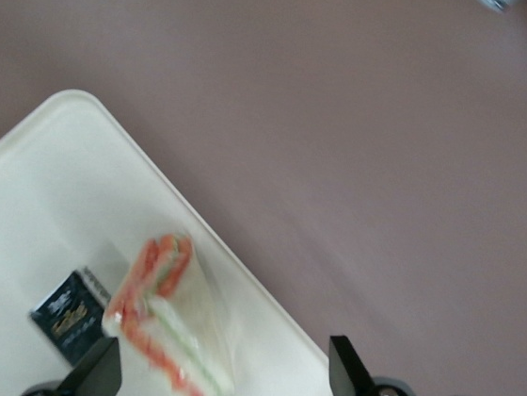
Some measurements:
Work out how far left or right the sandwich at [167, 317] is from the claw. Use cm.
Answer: Left 5.7 cm
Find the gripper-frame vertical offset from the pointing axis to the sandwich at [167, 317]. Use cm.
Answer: Down 4.5 cm
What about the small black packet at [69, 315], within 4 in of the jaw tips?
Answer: No
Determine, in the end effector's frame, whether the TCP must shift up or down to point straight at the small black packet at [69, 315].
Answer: Down
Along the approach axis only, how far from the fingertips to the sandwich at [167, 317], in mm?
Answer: Roughly 131 mm
